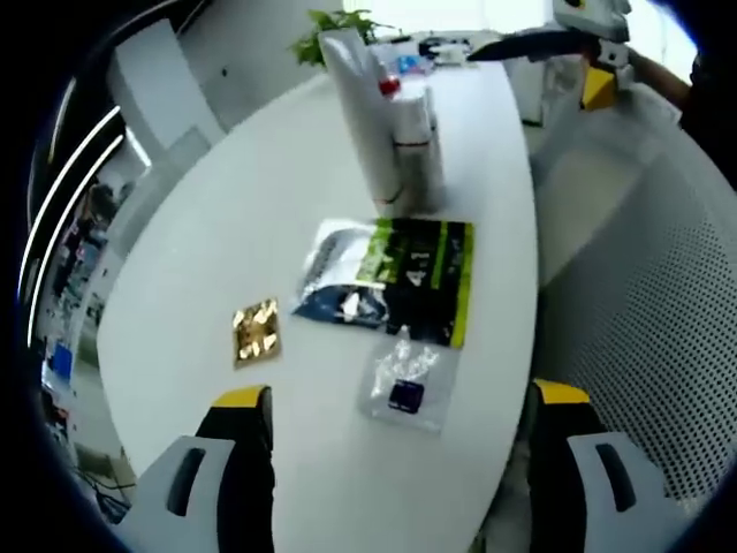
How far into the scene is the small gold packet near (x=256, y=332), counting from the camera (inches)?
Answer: 8.2
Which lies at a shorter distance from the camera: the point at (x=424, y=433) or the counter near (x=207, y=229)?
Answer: point at (x=424, y=433)
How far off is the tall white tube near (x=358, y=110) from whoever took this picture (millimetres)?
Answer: 135
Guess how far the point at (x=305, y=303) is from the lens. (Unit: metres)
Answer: 0.212
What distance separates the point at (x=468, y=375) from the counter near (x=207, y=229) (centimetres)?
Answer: 45.0
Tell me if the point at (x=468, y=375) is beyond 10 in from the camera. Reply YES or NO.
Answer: NO
